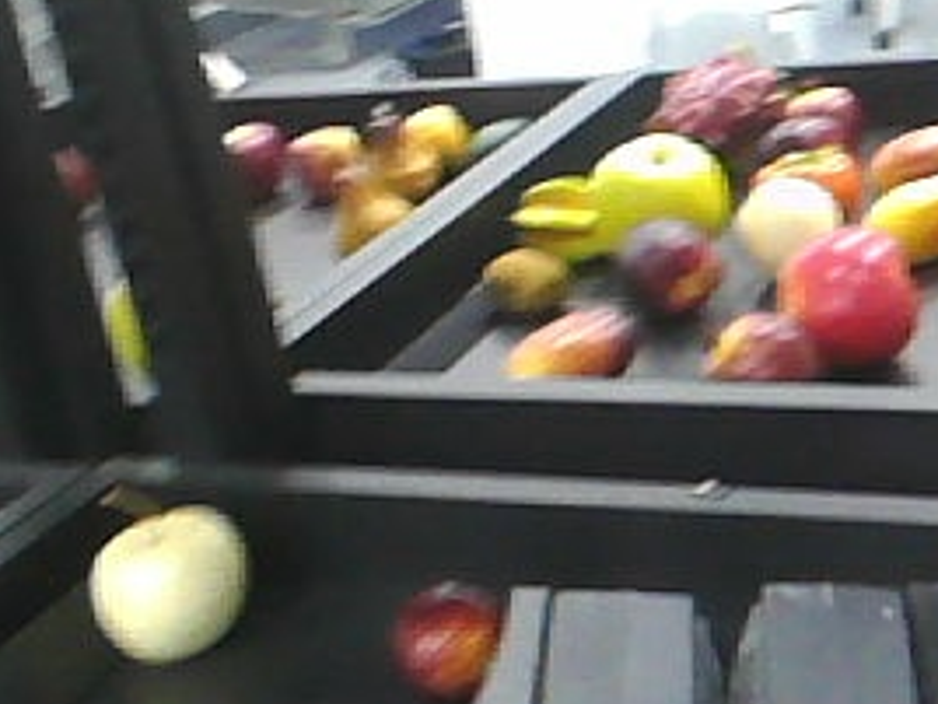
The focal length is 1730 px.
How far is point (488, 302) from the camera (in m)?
1.397
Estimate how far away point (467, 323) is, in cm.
137.0
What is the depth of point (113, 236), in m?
1.012
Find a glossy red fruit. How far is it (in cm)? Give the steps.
Position in the image: (453, 625)
Edges: (448, 583), (448, 698)
Apparent span = 698 - 583 = 115 px
Real span: about 5.8 cm
Depth = focal length * real span / apparent span = 1730 * 5.8 / 115 = 87.3 cm
